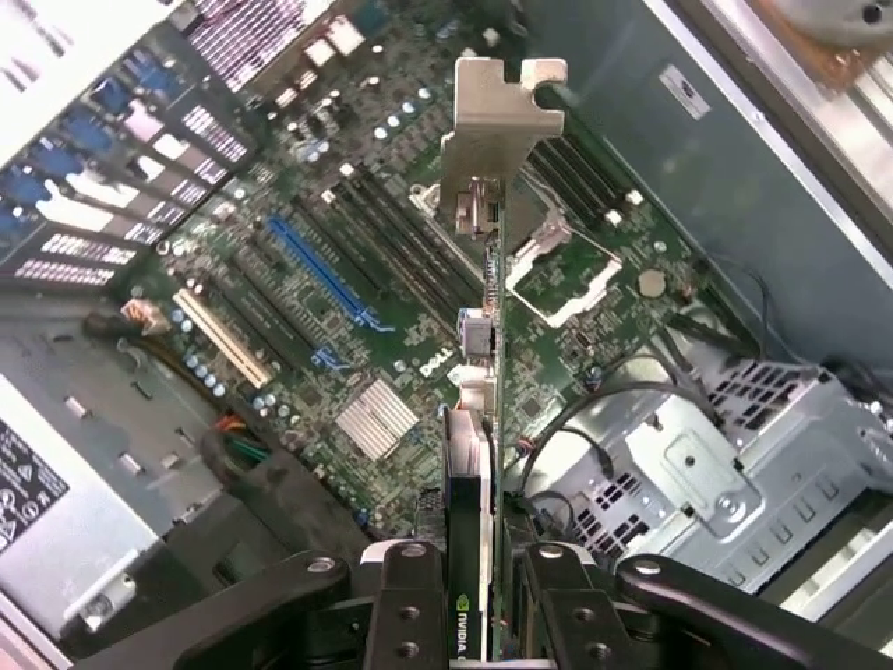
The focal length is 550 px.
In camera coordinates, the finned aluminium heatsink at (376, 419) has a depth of 38 cm.
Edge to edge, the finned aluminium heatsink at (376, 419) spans 4 cm.
